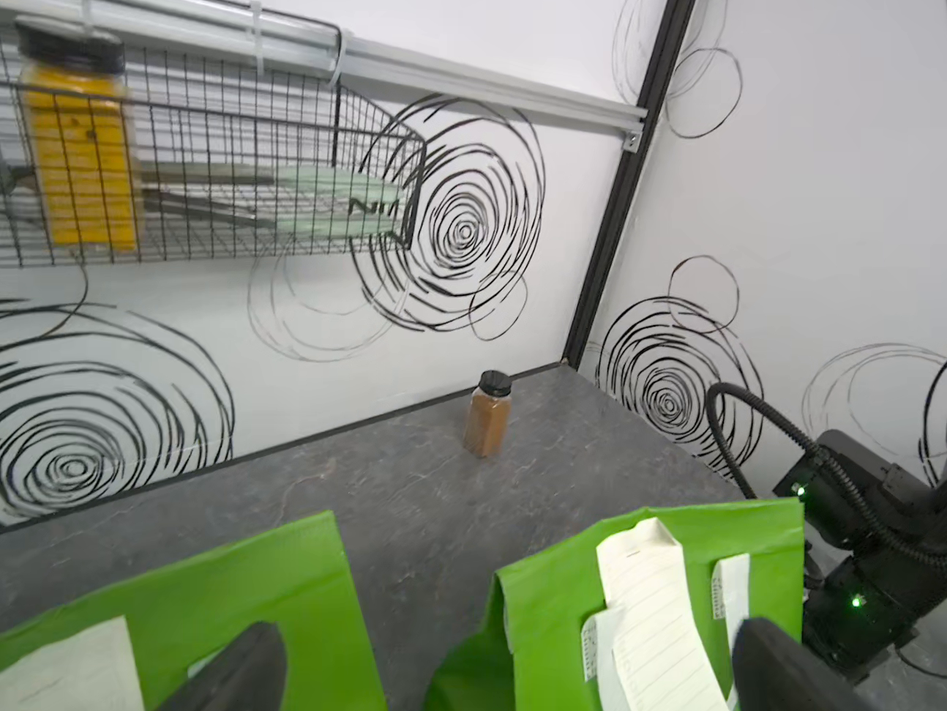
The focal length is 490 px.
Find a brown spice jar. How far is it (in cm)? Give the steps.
Pixel: (487, 418)
Edges: (480, 455), (497, 371)
Apparent span = sqrt((497 - 480)**2 + (455 - 371)**2) = 86 px
True span ~ 11.3 cm
Depth = focal length * true span / apparent span = 490 * 11.3 / 86 = 64.4 cm
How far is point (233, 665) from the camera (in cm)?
8.0
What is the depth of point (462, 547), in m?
0.542
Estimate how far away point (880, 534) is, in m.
0.358
